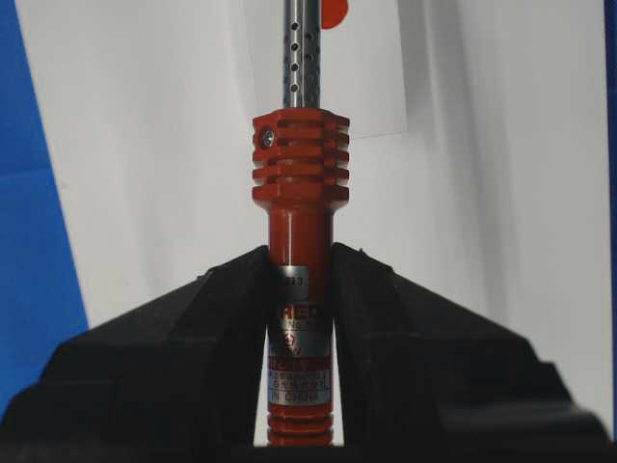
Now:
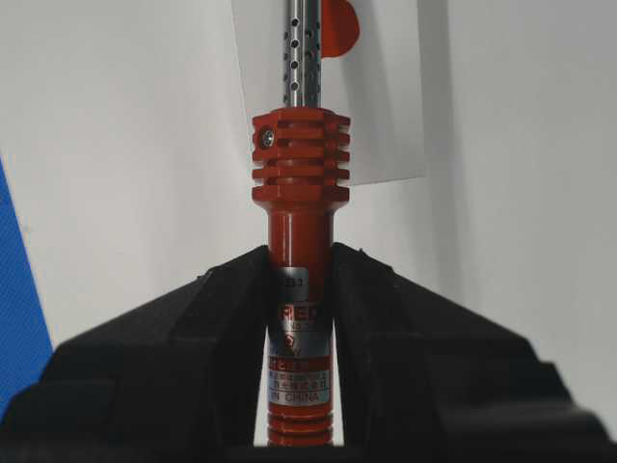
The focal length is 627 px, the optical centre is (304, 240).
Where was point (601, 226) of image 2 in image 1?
[565, 182]
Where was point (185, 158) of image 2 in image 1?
[200, 124]
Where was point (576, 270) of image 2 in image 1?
[544, 222]
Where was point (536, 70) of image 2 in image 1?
[502, 45]
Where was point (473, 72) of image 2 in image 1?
[448, 47]
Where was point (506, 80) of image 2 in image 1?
[476, 53]
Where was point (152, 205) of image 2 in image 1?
[172, 166]
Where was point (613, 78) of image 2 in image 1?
[569, 51]
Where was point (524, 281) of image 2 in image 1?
[499, 232]
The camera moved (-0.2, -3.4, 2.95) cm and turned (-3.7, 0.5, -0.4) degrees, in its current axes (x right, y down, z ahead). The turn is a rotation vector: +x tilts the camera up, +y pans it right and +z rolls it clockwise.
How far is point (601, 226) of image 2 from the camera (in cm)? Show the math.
In image 1: (565, 182)
Lens distortion: small
Corrected for the turn = (565, 182) rotated by (3.7, -0.5, 0.4) degrees = (561, 143)
Parallax in y = 143 - 226 = -83 px
Pixels from centre = 143 - 240 = -97 px
Depth = (focal length * move down - pixels from centre * move ahead) / parallax = (627 * (-3.4) - (-97) * 2.95) / (-83) = (-2131.8 - (-286.15)) / (-83) = -1845.65 / (-83) = 22.2 cm
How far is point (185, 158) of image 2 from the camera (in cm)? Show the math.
In image 1: (200, 124)
Lens distortion: small
Corrected for the turn = (200, 124) rotated by (3.7, -0.5, 0.4) degrees = (194, 81)
Parallax in y = 81 - 158 = -77 px
Pixels from centre = 81 - 240 = -159 px
Depth = (focal length * move down - pixels from centre * move ahead) / parallax = (627 * (-3.4) - (-159) * 2.95) / (-77) = (-2131.8 - (-469.05)) / (-77) = -1662.75 / (-77) = 21.6 cm
